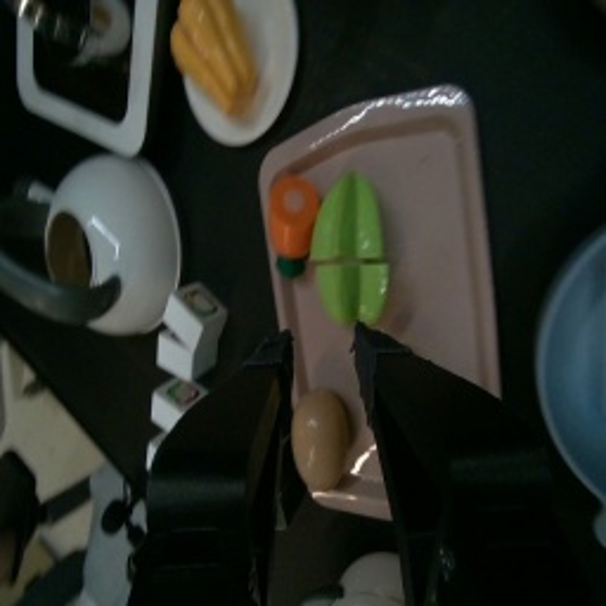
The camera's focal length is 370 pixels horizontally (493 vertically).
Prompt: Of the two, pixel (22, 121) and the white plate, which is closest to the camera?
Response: white plate

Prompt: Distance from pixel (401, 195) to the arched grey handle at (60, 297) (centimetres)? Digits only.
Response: 24.0

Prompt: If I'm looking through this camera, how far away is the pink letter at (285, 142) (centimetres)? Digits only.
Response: no pink letter in this image

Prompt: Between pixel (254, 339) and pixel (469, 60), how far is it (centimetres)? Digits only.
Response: 22.2

